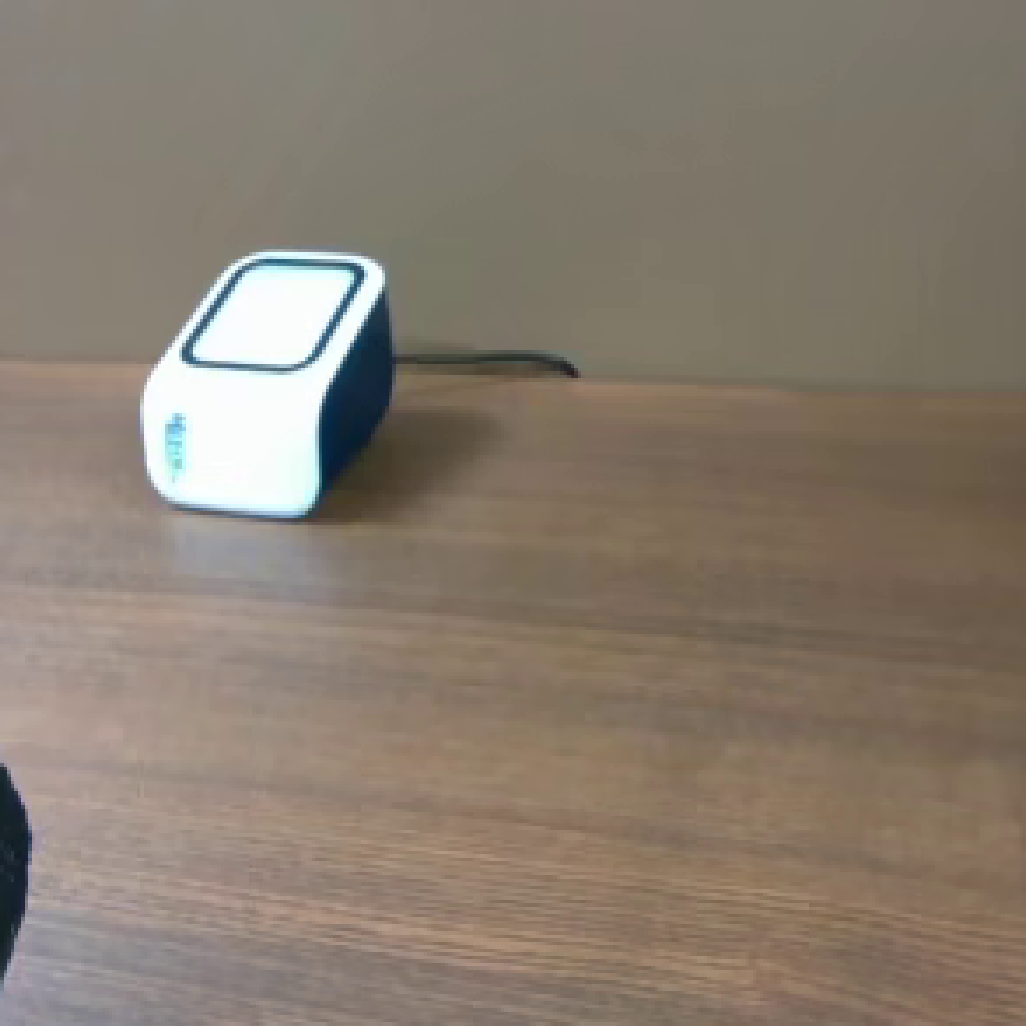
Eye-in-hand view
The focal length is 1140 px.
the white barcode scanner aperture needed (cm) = 11.2
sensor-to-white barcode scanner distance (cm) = 49.9
